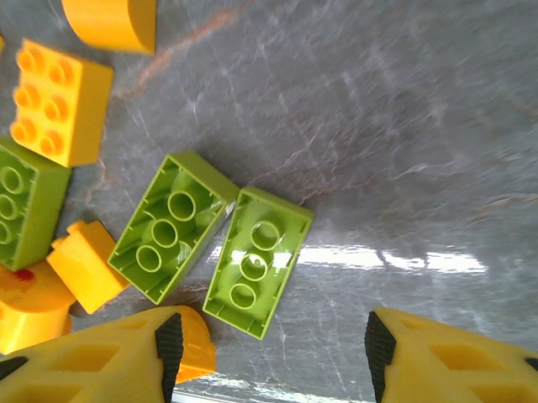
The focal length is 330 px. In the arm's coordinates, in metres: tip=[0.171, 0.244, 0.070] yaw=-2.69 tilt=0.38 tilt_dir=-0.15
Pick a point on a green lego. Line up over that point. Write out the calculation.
Green lego: pixel (270, 227)
Going straight down, the gripper lands at: (314, 248)
Error right in the image ≈ -0.016 m
Error up in the image ≈ 0.012 m
Image right, in the arm's axes = (cos(yaw), sin(yaw)) = (cos(-2.69), sin(-2.69)) = (-0.900, -0.436)
Image up, in the arm's axes = (-sin(yaw), cos(yaw)) = (0.436, -0.900)
Move = error right × image right + error up × image up = -0.016 × (-0.900, -0.436) + 0.012 × (0.436, -0.900) = (0.020, -0.004) m
Goal = tip + move = (0.171, 0.244) + (0.020, -0.004) = (0.191, 0.240) m
Length of the move = √(0.020² + (-0.004)²) = 0.02040 m
Already lined up (within 0.02 m)? 0.02040 ≥ 0.02, so no
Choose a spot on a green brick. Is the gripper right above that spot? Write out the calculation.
Green brick: pixel (34, 182)
Going straight down, the gripper lands at: (314, 248)
Error right in the image ≈ -0.128 m
Error up in the image ≈ 0.028 m
Image right, in the arm's axes = (cos(yaw), sin(yaw)) = (cos(-2.69), sin(-2.69)) = (-0.900, -0.436)
Image up, in the arm's axes = (-sin(yaw), cos(yaw)) = (0.436, -0.900)
Move = error right × image right + error up × image up = -0.128 × (-0.900, -0.436) + 0.028 × (0.436, -0.900) = (0.127, 0.031) m
Goal = tip + move = (0.171, 0.244) + (0.127, 0.031) = (0.298, 0.275) m
Length of the move = √(0.127² + 0.031²) = 0.131 m
Lined up (within 0.02 m)? 0.131 ≥ 0.02, so no
